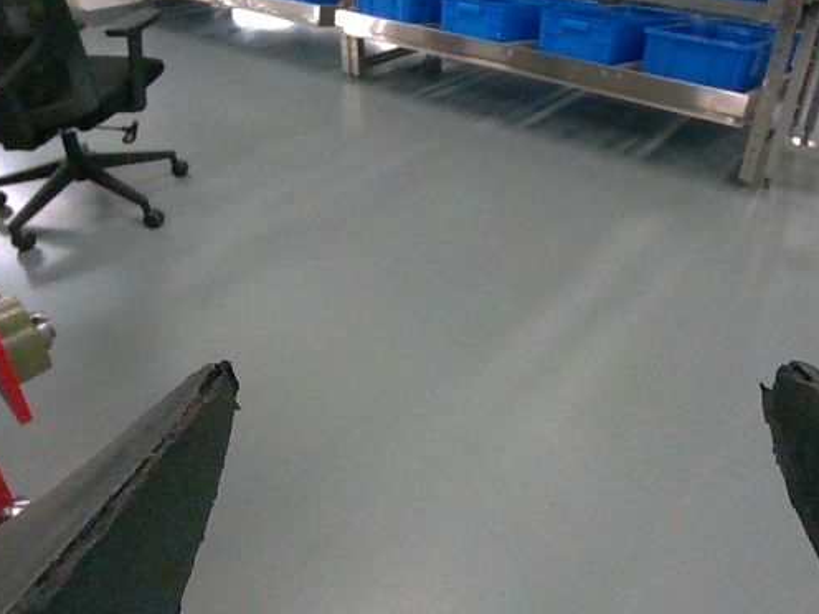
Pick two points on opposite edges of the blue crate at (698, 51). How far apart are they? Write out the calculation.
Physical span ≈ 41.3 cm
Edge pixels: (646, 46), (769, 60)
Span in the image = √((769 − 646)² + (60 − 46)²) = 124 px
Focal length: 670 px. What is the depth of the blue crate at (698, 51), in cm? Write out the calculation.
Distance from the camera = focal length × physical span / span in the image = 670 × 41.3 / 124 = 223.2 cm
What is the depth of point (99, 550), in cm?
6.6
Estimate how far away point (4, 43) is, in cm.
178.4
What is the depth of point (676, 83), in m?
2.249
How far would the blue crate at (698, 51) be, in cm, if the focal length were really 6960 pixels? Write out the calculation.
Distance from the camera = focal length × physical span / span in the image = 6960 × 41.3 / 124 = 2318.1 cm
